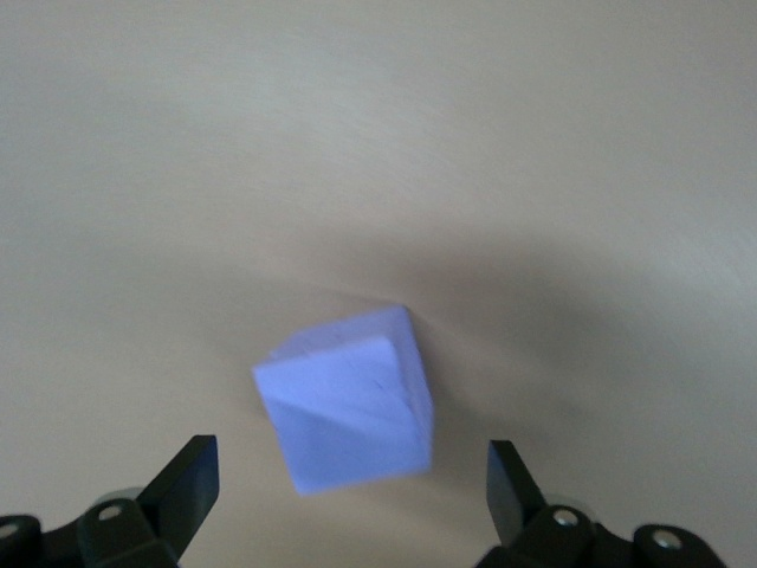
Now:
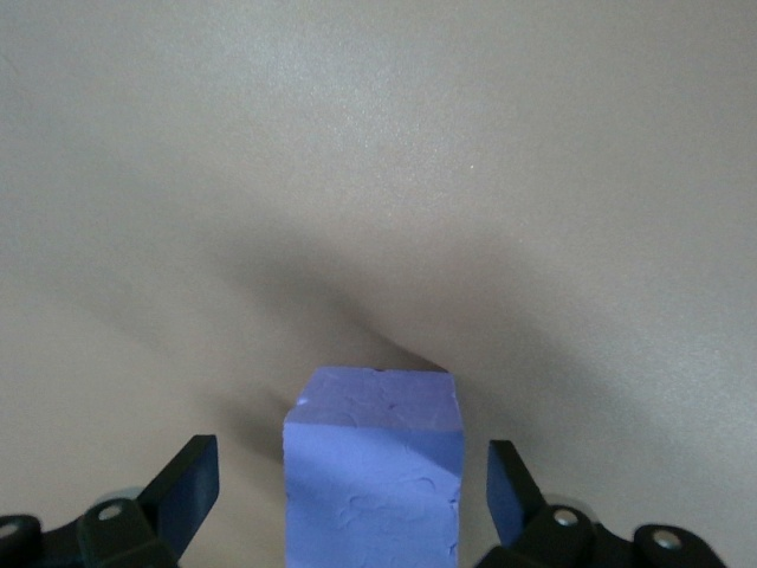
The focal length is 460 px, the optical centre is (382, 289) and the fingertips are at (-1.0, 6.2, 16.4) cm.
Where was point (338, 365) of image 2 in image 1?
[309, 327]
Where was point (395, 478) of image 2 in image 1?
[352, 390]
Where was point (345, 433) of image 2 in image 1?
[302, 367]
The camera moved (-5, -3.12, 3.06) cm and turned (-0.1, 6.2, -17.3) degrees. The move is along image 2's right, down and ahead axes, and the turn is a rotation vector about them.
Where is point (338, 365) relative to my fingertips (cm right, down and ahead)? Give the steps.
Match in image 1: (309, 327)
Lens distortion: small
With the camera's turn undone = (309, 327) rotated by (0.1, -6.2, 17.3) degrees = (249, 296)
Shift in x = 249 - 338 = -89 px
Pixels from centre = 249 - 382 = -133 px
Depth = (focal length * move right - pixels from centre * move ahead) / shift = (460 * (-5) - (-133) * 3.06) / (-89) = (-2300 - (-406.98)) / (-89) = -1893.02 / (-89) = 21.3 cm
Right of the camera = (x - centre x) * depth / focal length = (338 - 382) * 21.3 / 460 = -2.0 cm
Down from the camera = (y - centre y) * depth / focal length = (365 - 289) * 21.3 / 460 = 3.5 cm
Offset = (right, down, depth) - fingertips = (-2.0, 3.5, 21.3) - (-1.0, 6.2, 16.4) = (-1.0, -2.7, 4.9) cm
Would the fingertips close on that exact spot? no
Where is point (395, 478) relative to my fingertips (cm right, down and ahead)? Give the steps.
Match in image 1: (352, 390)
Lens distortion: small
With the camera's turn undone = (352, 390) rotated by (0.1, -6.2, 17.3) degrees = (273, 370)
Shift in x = 273 - 395 = -122 px
Pixels from centre = 273 - 382 = -109 px
Depth = (focal length * move right - pixels from centre * move ahead) / shift = (460 * (-5) - (-109) * 3.06) / (-122) = (-2300 - (-333.54)) / (-122) = -1966.46 / (-122) = 16.1 cm
Right of the camera = (x - centre x) * depth / focal length = (395 - 382) * 16.1 / 460 = 0.5 cm
Down from the camera = (y - centre y) * depth / focal length = (478 - 289) * 16.1 / 460 = 6.6 cm
Offset = (right, down, depth) - fingertips = (0.5, 6.6, 16.1) - (-1.0, 6.2, 16.4) = (1.5, 0.4, -0.3) cm
Would the fingertips close on that exact spot? yes
